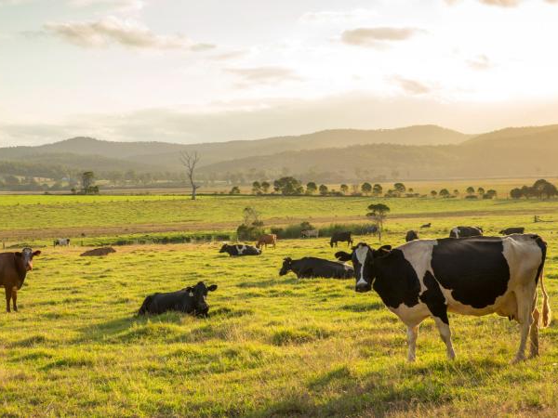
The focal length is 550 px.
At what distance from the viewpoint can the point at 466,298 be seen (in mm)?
9961

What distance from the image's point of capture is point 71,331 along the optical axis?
14359 mm

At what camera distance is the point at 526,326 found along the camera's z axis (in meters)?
9.89

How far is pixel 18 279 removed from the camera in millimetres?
19105

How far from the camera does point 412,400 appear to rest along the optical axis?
790cm

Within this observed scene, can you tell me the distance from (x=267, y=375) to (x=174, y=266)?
72.3ft

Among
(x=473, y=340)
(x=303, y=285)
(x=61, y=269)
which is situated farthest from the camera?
(x=61, y=269)

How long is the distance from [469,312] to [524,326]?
89cm

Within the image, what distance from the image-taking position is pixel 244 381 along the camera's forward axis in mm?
9473

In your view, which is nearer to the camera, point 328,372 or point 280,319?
point 328,372

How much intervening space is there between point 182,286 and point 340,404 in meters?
15.5

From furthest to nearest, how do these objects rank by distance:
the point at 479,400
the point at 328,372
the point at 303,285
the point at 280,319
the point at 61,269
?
the point at 61,269, the point at 303,285, the point at 280,319, the point at 328,372, the point at 479,400

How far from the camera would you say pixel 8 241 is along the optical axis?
56275 mm

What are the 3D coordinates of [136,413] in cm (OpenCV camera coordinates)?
(-211, 303, 804)

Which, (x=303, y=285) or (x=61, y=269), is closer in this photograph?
(x=303, y=285)

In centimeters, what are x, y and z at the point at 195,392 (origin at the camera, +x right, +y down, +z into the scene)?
(-136, 301, 898)

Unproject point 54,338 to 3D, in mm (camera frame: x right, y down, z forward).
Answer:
(-5562, 3219, 13346)

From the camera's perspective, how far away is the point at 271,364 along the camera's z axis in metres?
10.4

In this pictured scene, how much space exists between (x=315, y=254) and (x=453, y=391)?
27.6 m

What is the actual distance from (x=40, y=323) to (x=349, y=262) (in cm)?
1512

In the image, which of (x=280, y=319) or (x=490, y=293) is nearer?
(x=490, y=293)

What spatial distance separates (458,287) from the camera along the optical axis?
993cm

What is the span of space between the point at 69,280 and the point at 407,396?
20911 millimetres
